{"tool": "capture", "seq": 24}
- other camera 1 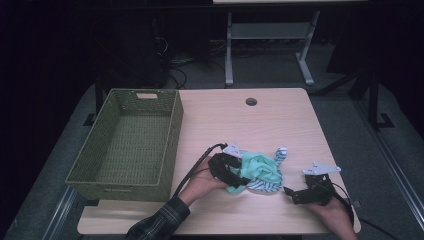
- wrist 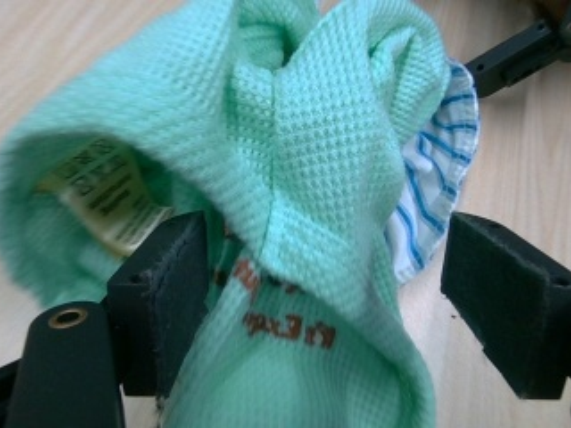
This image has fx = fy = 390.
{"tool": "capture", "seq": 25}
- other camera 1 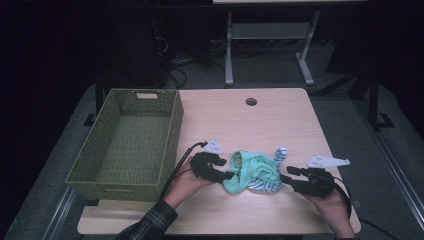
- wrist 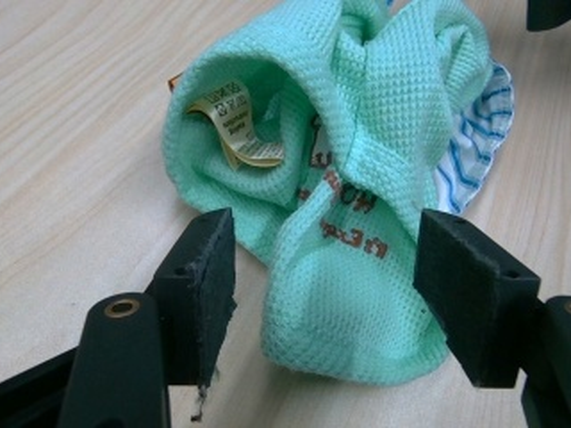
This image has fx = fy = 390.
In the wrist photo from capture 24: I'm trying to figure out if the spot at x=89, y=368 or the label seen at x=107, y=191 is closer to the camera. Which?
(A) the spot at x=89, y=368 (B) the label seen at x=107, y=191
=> A
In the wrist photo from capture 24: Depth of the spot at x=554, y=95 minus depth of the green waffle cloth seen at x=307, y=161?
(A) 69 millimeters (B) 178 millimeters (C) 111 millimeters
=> C
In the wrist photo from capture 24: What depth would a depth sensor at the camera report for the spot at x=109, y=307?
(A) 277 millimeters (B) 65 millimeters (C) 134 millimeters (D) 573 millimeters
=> B
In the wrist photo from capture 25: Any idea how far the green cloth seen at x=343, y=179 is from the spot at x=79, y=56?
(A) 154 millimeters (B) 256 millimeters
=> A
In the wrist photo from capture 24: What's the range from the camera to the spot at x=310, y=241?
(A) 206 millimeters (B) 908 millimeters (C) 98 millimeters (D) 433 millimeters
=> C
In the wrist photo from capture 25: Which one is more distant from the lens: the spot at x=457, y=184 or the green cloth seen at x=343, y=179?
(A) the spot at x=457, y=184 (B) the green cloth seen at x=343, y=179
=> A
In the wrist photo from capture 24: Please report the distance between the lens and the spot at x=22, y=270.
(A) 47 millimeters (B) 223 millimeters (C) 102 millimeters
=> C
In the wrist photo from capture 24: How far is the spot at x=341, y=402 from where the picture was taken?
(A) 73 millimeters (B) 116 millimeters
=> B
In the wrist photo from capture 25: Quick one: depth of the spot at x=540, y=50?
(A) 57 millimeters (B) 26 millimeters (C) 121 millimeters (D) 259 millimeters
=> D
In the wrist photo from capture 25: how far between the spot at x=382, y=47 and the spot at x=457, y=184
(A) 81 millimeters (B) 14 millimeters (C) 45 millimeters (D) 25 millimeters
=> A
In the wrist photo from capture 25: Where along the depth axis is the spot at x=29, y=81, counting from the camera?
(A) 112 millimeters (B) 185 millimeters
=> B
